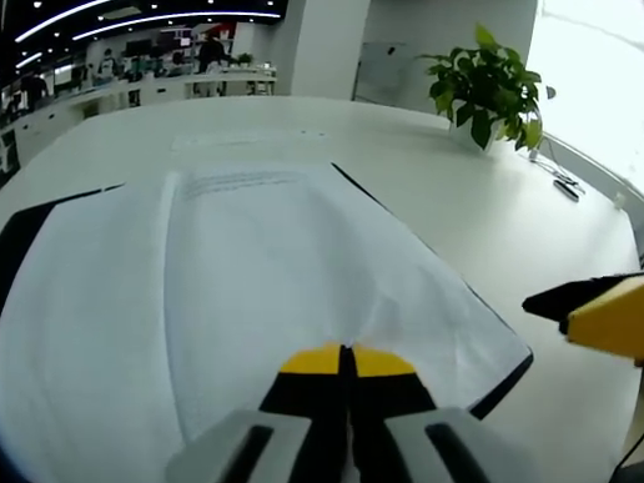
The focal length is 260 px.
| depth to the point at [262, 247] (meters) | 0.171 |
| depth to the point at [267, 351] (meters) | 0.114 |
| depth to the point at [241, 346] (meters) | 0.114 |
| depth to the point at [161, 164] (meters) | 0.294 |
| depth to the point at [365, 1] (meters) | 1.922 |
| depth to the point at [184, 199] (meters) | 0.208 |
